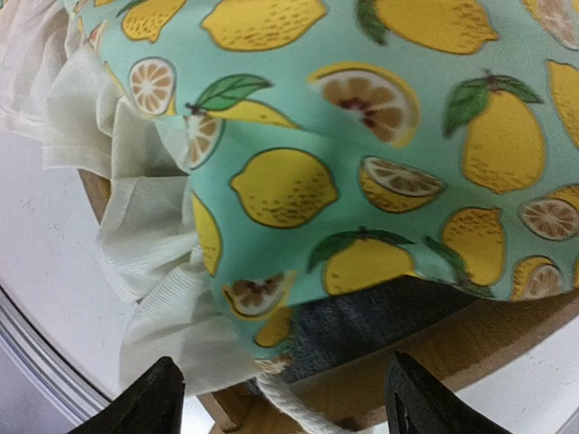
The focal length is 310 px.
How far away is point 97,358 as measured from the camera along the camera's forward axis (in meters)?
0.259

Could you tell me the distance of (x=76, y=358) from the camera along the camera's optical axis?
0.267m

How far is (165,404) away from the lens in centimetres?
8.2

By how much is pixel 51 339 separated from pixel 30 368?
0.273 ft

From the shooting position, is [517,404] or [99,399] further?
[99,399]

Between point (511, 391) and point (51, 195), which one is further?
point (51, 195)

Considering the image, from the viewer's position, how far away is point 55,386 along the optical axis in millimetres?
273

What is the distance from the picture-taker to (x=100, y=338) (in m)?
0.254

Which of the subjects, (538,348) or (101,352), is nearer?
(538,348)

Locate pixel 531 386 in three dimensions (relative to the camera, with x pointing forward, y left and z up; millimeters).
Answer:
(186, -221, -150)

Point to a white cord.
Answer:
[289,402]

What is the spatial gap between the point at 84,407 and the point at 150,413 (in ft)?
1.050

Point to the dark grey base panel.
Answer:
(371,321)

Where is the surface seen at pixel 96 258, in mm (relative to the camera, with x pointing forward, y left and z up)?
(242, 167, -36)

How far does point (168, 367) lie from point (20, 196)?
1.028ft

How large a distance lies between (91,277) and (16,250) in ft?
0.449

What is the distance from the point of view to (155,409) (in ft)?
0.248

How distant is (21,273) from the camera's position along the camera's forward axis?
0.271 m

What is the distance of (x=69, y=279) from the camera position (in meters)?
0.253
